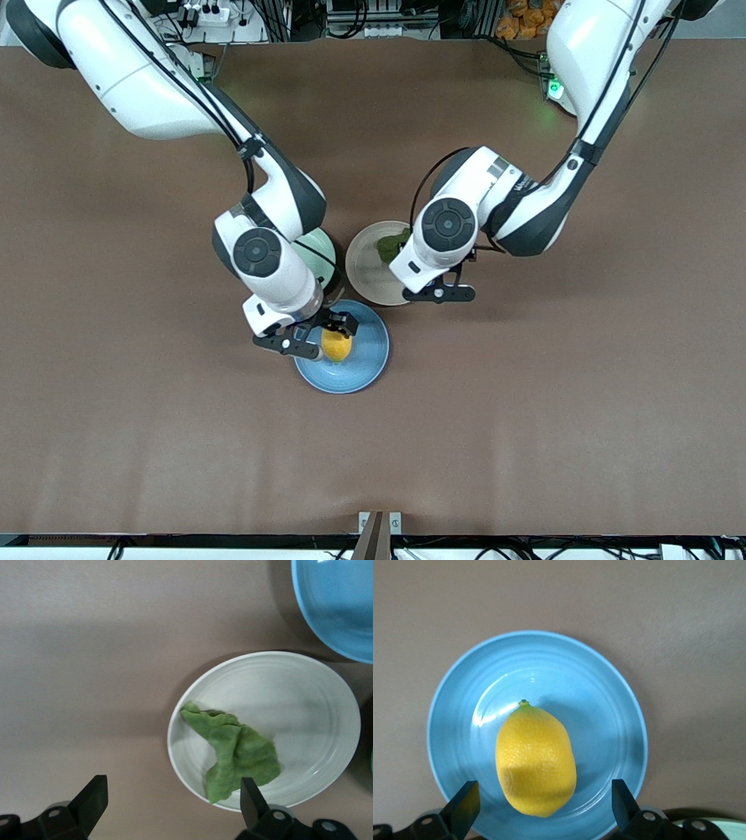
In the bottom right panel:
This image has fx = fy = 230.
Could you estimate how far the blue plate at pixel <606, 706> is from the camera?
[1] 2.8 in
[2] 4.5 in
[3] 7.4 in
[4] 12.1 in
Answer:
[3]
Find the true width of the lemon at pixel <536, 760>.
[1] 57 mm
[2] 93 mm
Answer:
[1]
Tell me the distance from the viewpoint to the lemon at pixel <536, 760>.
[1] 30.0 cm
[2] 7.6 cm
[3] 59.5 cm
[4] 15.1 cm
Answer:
[4]
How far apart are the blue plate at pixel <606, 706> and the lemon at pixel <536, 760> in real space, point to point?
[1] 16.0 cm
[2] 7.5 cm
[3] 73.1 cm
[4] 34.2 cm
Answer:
[2]
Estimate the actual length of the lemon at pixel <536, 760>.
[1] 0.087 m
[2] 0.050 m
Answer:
[1]
